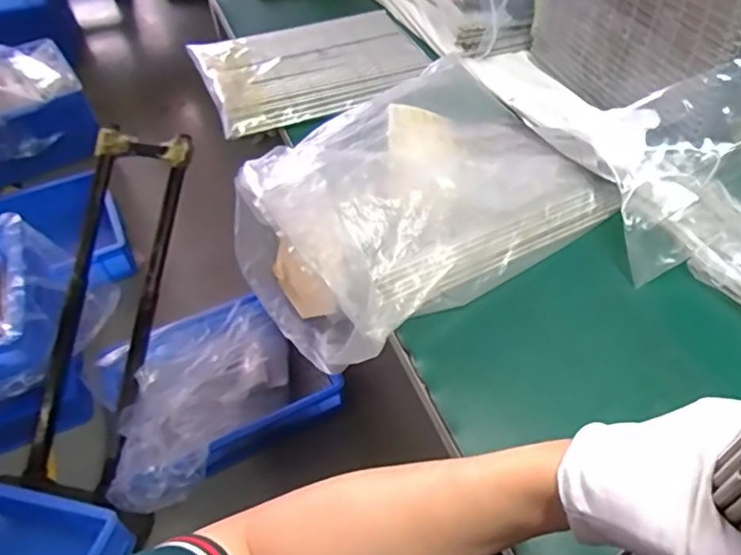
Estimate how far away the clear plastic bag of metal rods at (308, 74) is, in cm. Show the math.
Opposite edges: (209, 94), (425, 54)
Physical span ≈ 28.2 cm
Span in pixels = √((425 − 209)² + (94 − 54)²) = 220 px
Focal length ≈ 590 px
Distance = focal length × physical span ÷ span in pixels = 590 × 28.2 ÷ 220 = 75.6 cm
